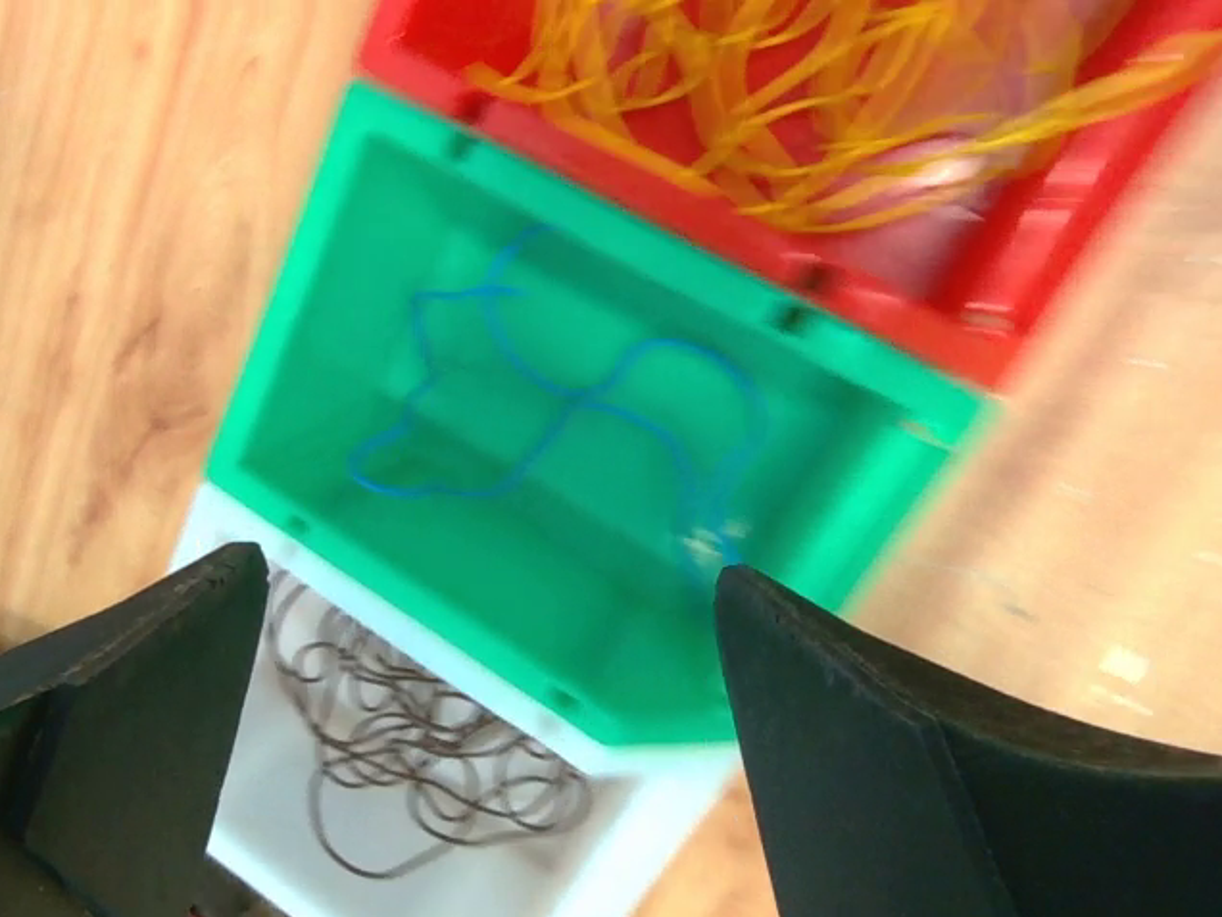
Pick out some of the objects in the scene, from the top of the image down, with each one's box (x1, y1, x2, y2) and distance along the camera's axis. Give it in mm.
green plastic bin: [208, 85, 982, 746]; 269 mm
blue rubber band: [348, 225, 769, 565]; 273 mm

